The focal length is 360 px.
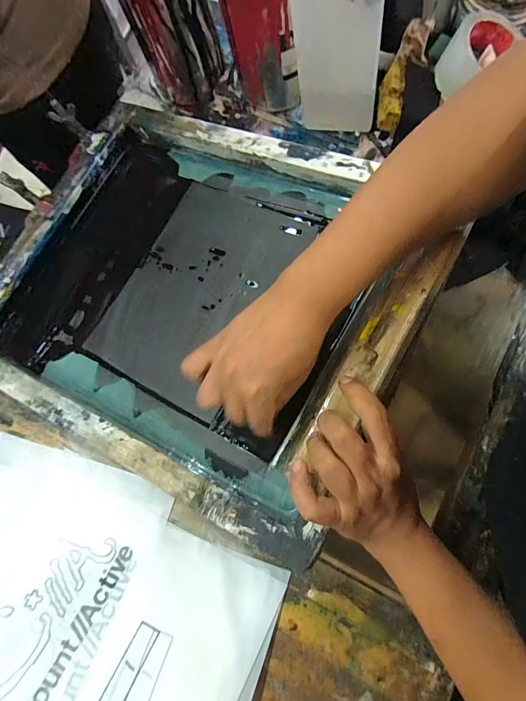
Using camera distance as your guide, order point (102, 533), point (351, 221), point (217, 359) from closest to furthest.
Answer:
point (351, 221)
point (217, 359)
point (102, 533)

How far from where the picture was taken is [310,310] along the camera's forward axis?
298mm

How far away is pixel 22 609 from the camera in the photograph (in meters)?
0.417

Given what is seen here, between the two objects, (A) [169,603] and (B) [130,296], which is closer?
(A) [169,603]

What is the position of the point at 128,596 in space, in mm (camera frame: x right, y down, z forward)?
(-143, 273, 406)

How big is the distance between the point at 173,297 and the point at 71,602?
36.2 cm

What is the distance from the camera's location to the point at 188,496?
0.342 metres

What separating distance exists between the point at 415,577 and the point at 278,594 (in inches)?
6.70

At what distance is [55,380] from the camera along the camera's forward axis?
18.57 inches

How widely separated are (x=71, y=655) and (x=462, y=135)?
60.0 centimetres

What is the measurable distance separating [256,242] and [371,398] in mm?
267

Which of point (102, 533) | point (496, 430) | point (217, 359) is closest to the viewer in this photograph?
point (217, 359)

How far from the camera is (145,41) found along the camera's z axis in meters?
0.529

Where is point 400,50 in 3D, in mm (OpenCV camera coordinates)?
(181, -376, 467)

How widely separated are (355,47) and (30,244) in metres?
0.456

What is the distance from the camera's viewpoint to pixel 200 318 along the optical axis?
17.58 inches

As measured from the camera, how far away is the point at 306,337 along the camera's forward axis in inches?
11.73

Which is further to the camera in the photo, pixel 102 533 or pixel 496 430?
pixel 102 533

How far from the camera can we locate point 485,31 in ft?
1.436

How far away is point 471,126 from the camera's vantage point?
0.811ft

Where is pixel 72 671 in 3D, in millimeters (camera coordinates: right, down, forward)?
(-192, 335, 384)

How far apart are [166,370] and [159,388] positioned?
23 mm

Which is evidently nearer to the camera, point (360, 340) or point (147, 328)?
point (360, 340)
